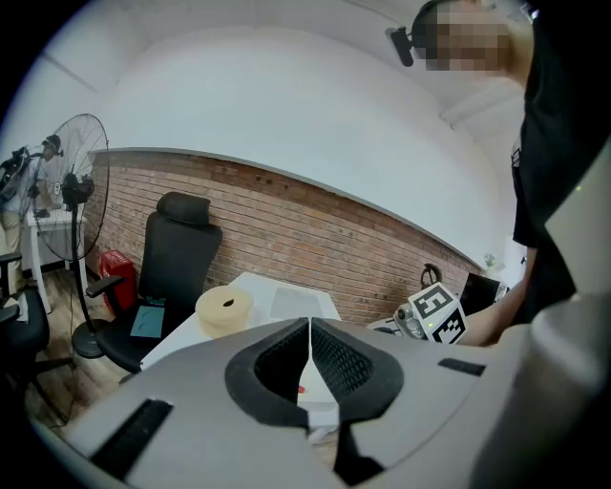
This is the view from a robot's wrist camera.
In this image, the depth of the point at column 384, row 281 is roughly 1.108 m.
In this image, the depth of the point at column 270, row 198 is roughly 0.910 m.
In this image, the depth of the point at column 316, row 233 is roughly 0.981 m.
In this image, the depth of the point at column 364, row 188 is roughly 0.851 m.
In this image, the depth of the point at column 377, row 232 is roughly 1.048 m.
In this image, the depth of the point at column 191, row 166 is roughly 0.798 m.
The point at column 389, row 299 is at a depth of 1.140 m.
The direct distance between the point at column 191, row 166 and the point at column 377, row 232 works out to 1.483 m.
